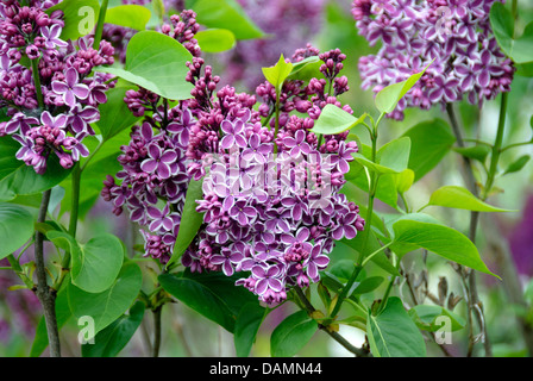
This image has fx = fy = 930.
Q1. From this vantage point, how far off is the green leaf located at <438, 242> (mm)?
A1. 580 mm

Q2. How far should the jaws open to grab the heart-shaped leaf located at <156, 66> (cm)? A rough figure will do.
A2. 5 cm

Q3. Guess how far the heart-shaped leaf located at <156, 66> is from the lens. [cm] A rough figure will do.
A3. 61 cm

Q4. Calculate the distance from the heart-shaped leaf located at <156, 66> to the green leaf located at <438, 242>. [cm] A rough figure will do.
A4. 21 cm

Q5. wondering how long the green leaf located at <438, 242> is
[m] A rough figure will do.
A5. 0.07 m

